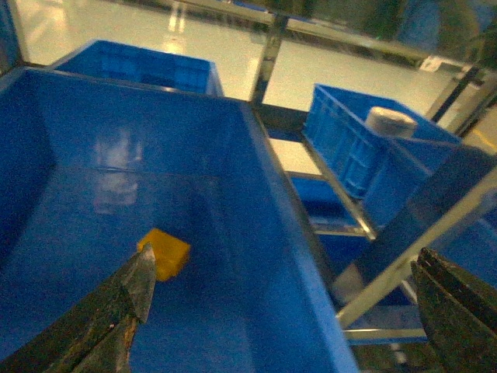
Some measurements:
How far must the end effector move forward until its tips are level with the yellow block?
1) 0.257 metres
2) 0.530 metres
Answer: 1) 0.257 metres
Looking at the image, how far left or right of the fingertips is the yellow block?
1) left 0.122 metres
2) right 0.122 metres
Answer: 1) left 0.122 metres
